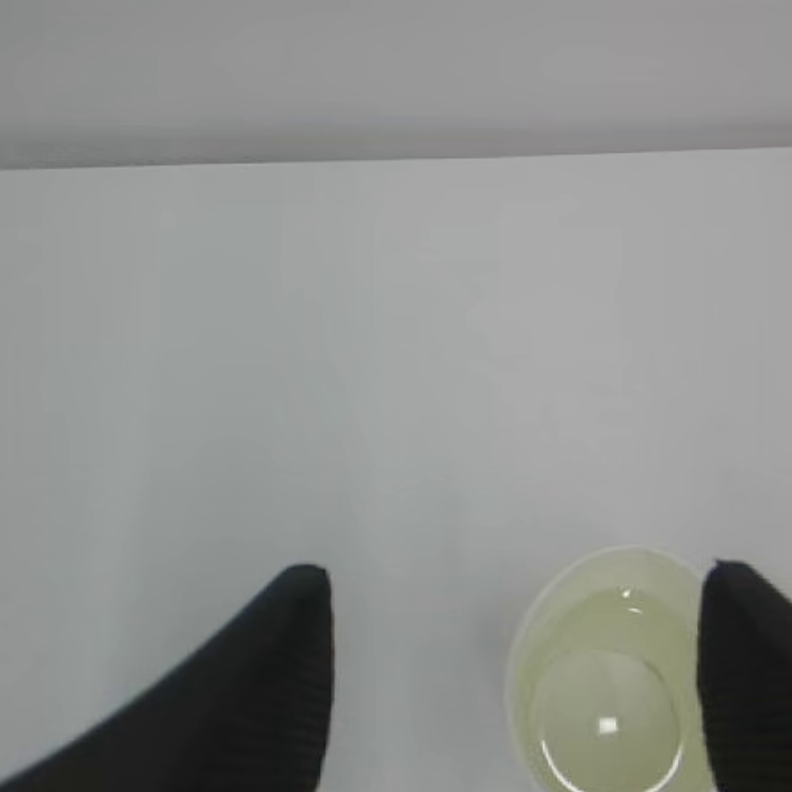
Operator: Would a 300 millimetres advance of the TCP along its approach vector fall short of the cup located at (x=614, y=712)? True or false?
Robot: false
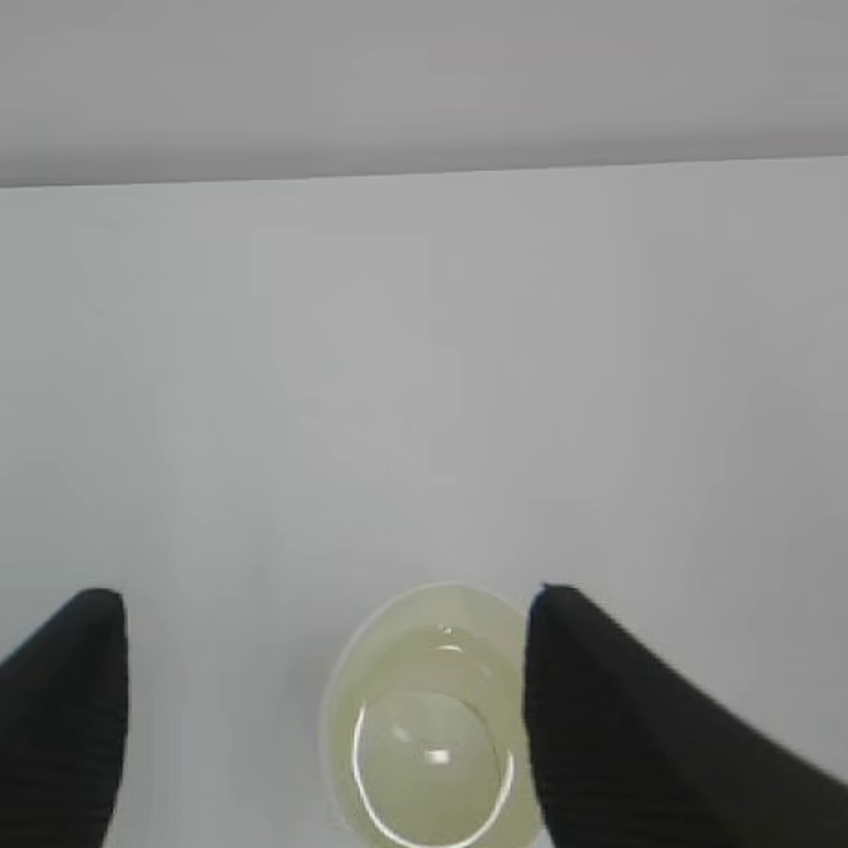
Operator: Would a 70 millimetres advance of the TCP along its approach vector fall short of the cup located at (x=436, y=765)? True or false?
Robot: true
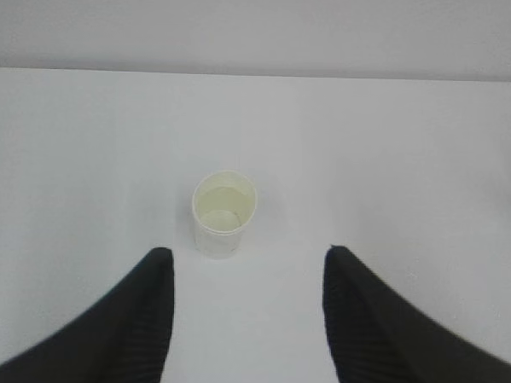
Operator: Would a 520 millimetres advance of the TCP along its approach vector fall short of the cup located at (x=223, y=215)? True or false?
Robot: false
